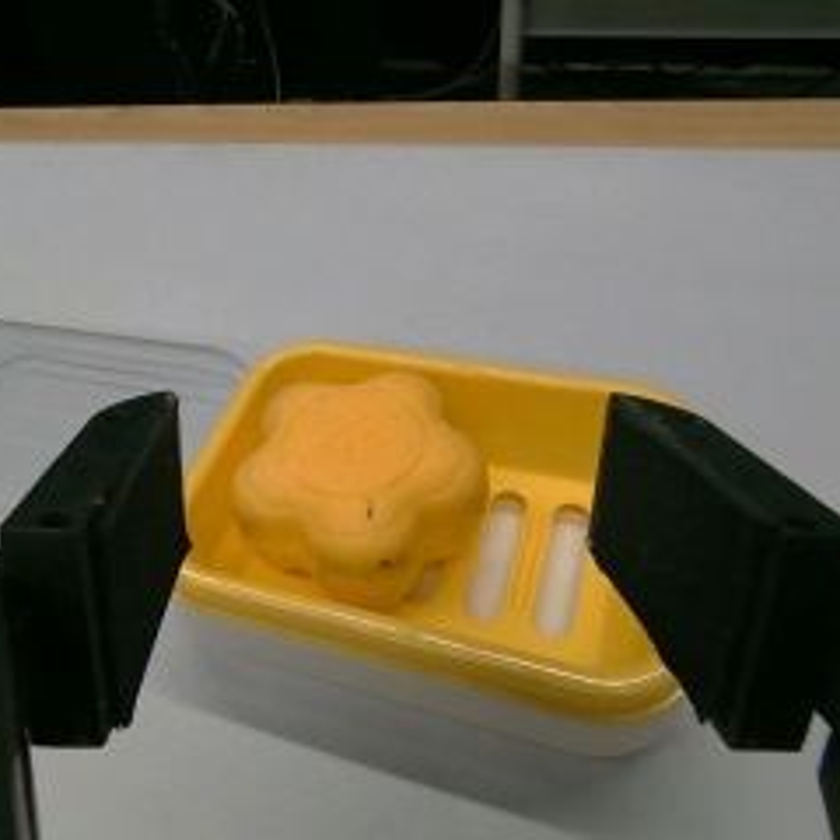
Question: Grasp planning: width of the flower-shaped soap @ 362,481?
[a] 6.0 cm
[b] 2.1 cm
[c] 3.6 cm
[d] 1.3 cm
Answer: [a]

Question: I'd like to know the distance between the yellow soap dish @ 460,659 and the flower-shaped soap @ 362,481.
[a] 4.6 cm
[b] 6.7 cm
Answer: [a]

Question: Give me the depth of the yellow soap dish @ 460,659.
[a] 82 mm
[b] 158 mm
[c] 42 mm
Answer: [b]

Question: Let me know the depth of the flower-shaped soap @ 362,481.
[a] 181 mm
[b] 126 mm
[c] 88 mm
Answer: [a]

